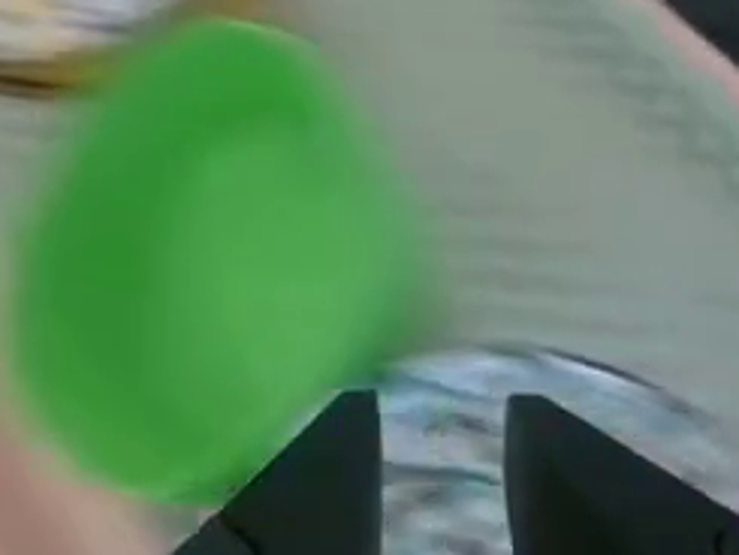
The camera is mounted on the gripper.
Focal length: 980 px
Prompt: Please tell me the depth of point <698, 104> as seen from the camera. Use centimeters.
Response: 34.0

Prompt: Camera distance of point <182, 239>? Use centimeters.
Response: 28.1

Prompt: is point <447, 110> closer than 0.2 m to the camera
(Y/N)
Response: N.

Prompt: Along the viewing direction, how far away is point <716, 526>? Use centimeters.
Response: 7.4

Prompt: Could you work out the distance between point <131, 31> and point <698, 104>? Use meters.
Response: 0.193

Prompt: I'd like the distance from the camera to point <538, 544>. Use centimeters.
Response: 9.4

